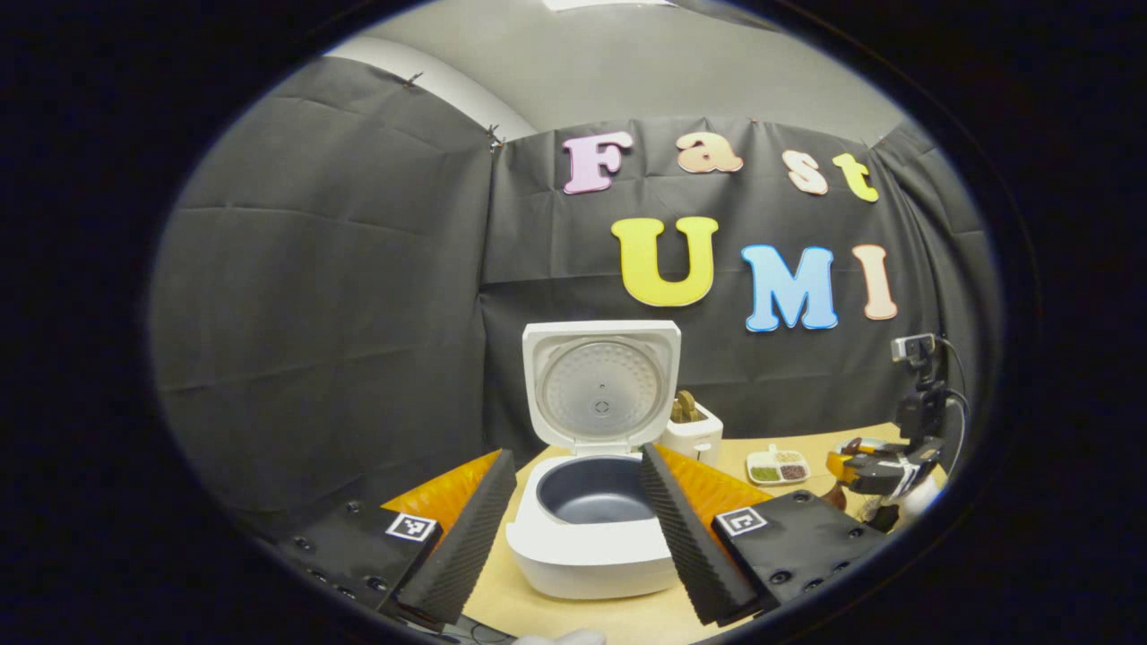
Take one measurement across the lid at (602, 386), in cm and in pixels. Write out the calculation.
Actual size ~ 25.4 cm
Edge pixels: (527, 390), (675, 384)
Apparent size = sqrt((675 - 527)**2 + (390 - 384)**2) = 148 px
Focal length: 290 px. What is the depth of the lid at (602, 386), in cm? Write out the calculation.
Depth = focal length * actual size / apparent size = 290 * 25.4 / 148 = 49.8 cm
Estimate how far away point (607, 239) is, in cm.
99.2
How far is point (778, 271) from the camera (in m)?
0.775
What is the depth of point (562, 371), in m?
0.467
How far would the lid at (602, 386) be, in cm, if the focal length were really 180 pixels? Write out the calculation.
Depth = focal length * actual size / apparent size = 180 * 25.4 / 148 = 30.9 cm
